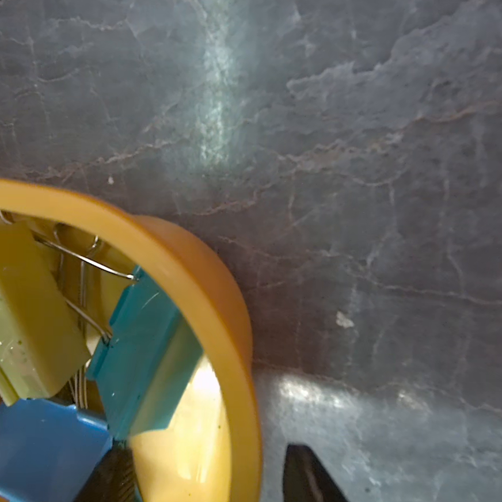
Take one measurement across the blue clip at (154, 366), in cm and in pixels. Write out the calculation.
True size ~ 2.9 cm
Edge pixels: (109, 344), (188, 383)
Apparent size = sqrt((188 - 109)**2 + (383 - 344)**2) = 88 px
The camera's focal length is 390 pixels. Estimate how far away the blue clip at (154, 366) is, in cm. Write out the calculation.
Depth = focal length * true size / apparent size = 390 * 2.9 / 88 = 12.9 cm
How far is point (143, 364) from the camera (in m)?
0.118
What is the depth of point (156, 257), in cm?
7.2
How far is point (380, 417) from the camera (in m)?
0.131
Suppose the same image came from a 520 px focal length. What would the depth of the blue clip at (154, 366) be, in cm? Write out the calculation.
Depth = focal length * true size / apparent size = 520 * 2.9 / 88 = 17.1 cm
